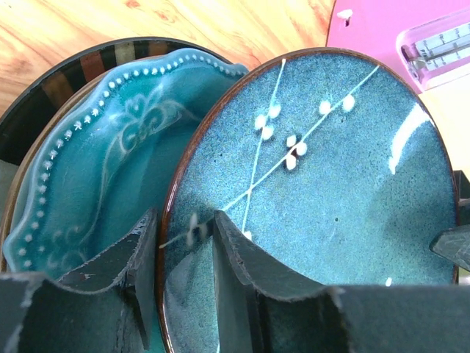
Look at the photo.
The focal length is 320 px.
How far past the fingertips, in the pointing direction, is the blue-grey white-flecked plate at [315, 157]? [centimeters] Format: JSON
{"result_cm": 3.9}
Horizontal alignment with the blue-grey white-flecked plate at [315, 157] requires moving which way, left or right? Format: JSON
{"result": "right"}
